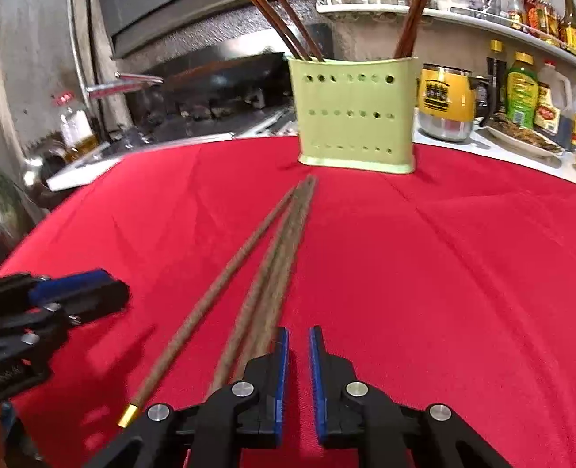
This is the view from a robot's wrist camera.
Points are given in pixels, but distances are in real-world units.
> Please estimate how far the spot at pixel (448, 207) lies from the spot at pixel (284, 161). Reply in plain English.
It's about 8.2 inches.
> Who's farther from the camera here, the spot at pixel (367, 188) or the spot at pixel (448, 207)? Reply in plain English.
The spot at pixel (367, 188), it's more distant.
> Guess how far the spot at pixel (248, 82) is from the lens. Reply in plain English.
It's about 23.0 inches away.
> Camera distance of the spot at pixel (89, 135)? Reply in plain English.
Roughly 39.3 inches from the viewpoint.
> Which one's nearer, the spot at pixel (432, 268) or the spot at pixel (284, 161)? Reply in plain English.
It's the spot at pixel (432, 268).
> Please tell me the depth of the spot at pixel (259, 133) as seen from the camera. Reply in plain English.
Estimated at 19.7 inches.
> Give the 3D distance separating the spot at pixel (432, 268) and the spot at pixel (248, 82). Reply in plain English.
Straight line: 23.8 inches.
